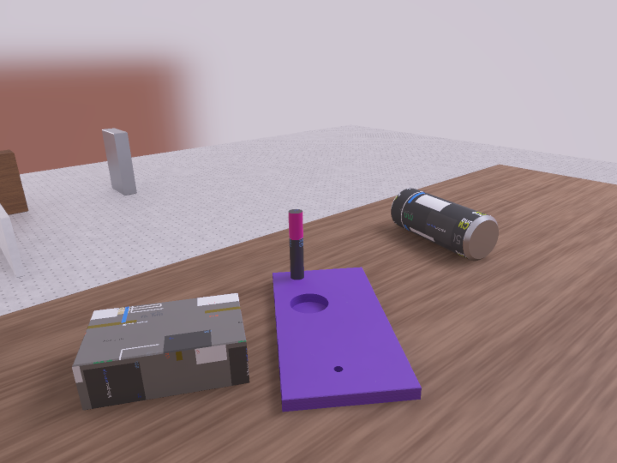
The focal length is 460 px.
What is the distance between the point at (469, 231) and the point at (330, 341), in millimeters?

roughly 219 mm

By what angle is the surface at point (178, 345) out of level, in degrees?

roughly 1°

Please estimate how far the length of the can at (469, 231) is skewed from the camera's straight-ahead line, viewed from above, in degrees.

roughly 28°

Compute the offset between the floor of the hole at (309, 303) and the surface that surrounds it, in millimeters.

roughly 9 mm

